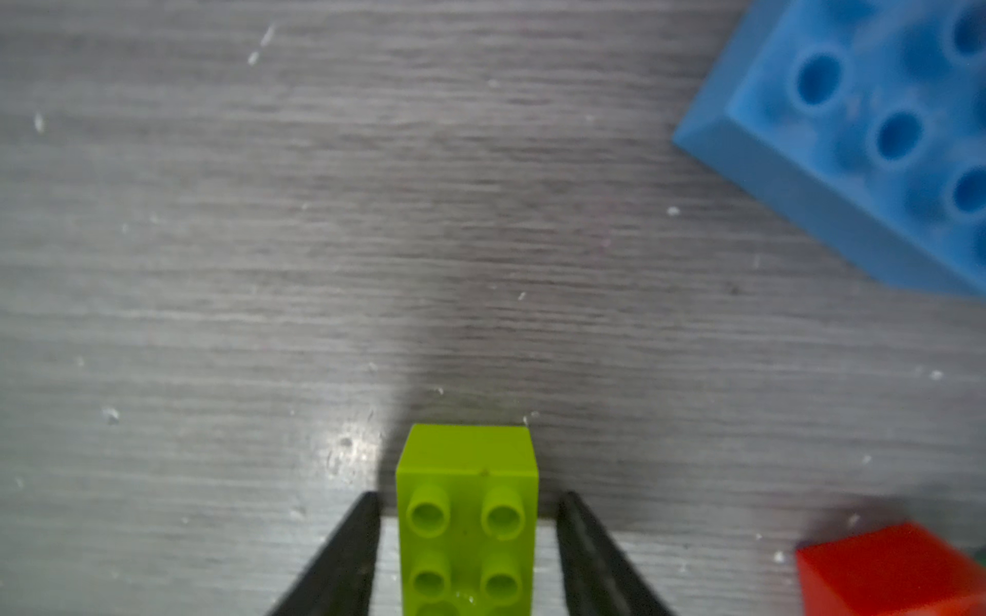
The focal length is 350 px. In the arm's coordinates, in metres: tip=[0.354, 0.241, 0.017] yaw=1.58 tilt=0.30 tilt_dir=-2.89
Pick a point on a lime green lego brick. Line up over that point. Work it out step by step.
Lime green lego brick: at (467, 469)
Spot straight below the gripper: (477, 507)
Offset right in the picture: about -0.001 m
Offset up in the picture: about 0.023 m
Picture right, in the arm's axes = (cos(yaw), sin(yaw)) = (cos(1.58), sin(1.58)) = (-0.009, 1.000)
Picture up, in the arm's axes = (-sin(yaw), cos(yaw)) = (-1.000, -0.009)
Move = offset right * picture right + offset up * picture up = -0.001 * (-0.009, 1.000) + 0.023 * (-1.000, -0.009) = (-0.023, -0.001) m
Target = tip + move = (0.354, 0.241) + (-0.023, -0.001) = (0.331, 0.240) m
Distance to move = sqrt((-0.023)^2 + (-0.001)^2) = 0.023 m
Lined up before the move (within 0.02 m)? 0.023 >= 0.02, so no
